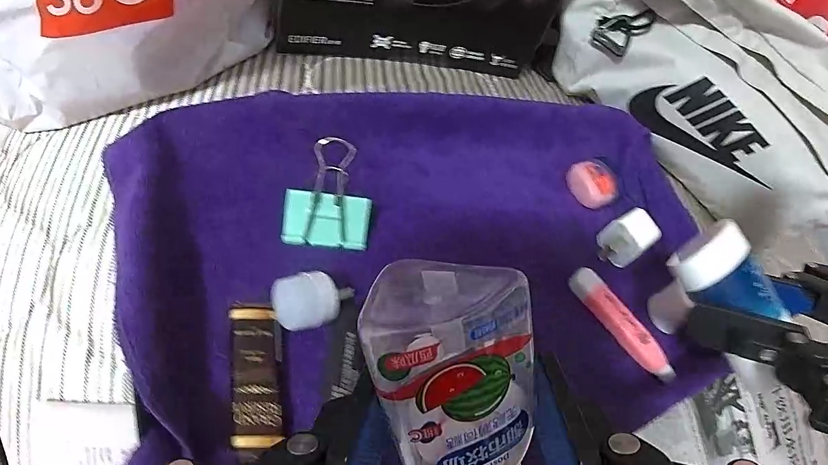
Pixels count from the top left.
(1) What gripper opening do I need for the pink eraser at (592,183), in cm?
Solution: The true width of the pink eraser at (592,183) is 3.6 cm.
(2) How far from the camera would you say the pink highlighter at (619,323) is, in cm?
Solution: The range from the camera to the pink highlighter at (619,323) is 22.6 cm.
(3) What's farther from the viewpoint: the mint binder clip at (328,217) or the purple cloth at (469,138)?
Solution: Between the mint binder clip at (328,217) and the purple cloth at (469,138), the more distant from the lens is the purple cloth.
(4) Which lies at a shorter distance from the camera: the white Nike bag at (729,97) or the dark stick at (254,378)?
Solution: Between the white Nike bag at (729,97) and the dark stick at (254,378), the one more in the foreground is the dark stick.
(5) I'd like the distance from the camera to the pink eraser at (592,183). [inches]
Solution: The range from the camera to the pink eraser at (592,183) is 10.6 in.
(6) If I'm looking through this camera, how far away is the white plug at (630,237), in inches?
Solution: The z-distance from the camera to the white plug at (630,237) is 9.7 in.
